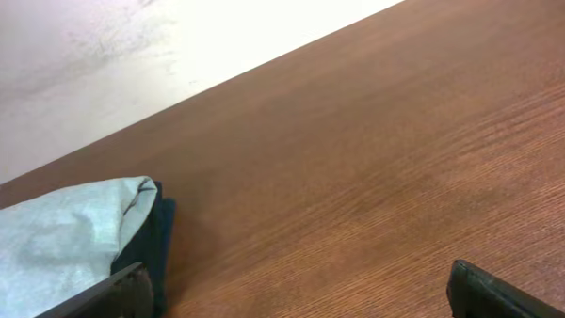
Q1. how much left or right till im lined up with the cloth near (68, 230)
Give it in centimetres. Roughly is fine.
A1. 18 cm left

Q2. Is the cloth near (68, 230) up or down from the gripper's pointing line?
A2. down

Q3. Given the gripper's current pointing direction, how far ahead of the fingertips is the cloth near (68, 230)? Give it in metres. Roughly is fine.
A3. approximately 0.12 m

